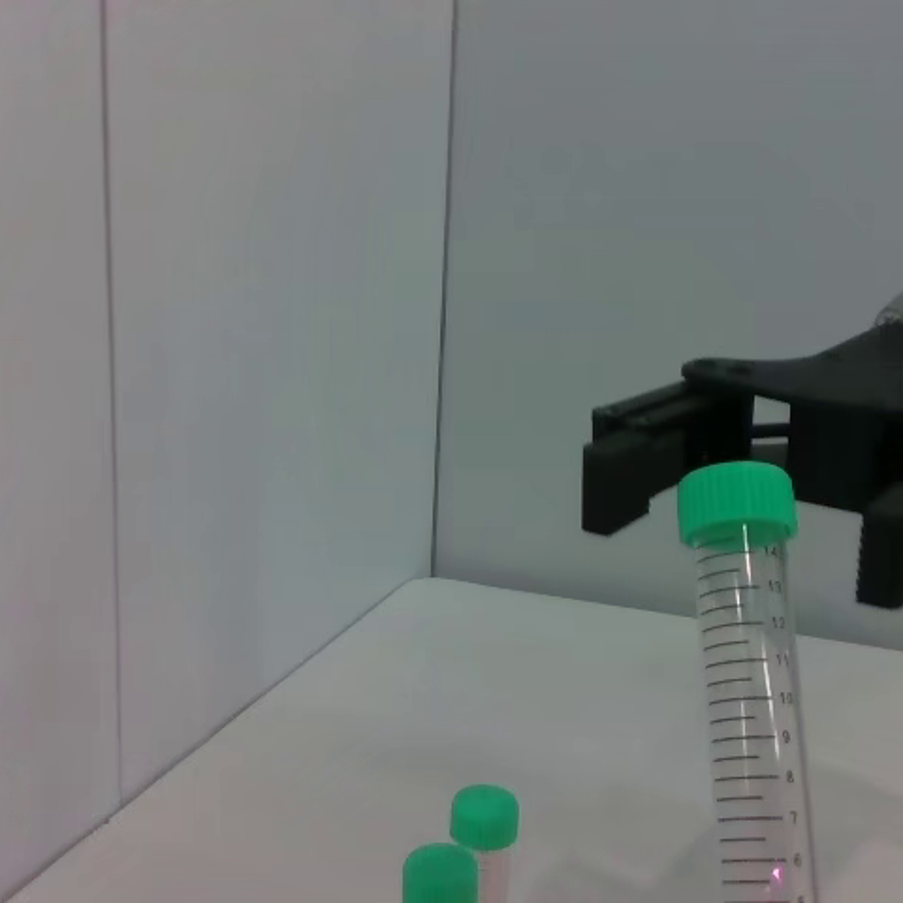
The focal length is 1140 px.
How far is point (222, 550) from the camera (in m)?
0.58
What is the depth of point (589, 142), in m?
0.80
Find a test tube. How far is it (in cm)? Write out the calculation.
Pixel: (482, 807)
Edge pixels: (459, 843), (512, 843)
Size in pixels = 512 - 459 = 53 px
Physical size ~ 1.5 cm
Depth = focal length * physical size / size in pixels = 1140 * 1.5 / 53 = 32.3 cm
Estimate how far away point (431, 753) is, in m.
0.59
